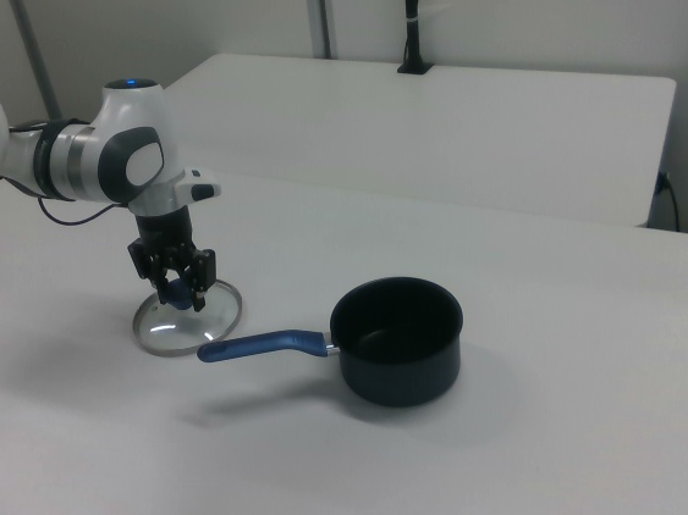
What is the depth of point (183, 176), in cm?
102.0
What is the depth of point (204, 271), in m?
1.06
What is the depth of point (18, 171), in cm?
90.7
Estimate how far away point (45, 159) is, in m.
0.91
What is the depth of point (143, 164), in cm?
91.9
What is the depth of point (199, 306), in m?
1.11
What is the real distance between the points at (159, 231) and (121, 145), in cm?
17.3
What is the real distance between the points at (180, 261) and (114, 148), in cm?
24.2
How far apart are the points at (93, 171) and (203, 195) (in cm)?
18.8
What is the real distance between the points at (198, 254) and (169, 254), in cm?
4.8
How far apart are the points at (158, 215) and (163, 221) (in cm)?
2.4
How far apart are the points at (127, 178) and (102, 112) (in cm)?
9.4
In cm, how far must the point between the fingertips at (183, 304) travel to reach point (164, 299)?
3.2
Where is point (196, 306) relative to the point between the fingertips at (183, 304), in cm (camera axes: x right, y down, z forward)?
2.3, 0.1, -2.8
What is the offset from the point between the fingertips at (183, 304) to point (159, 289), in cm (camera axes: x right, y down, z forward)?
-3.6, -2.3, -0.9
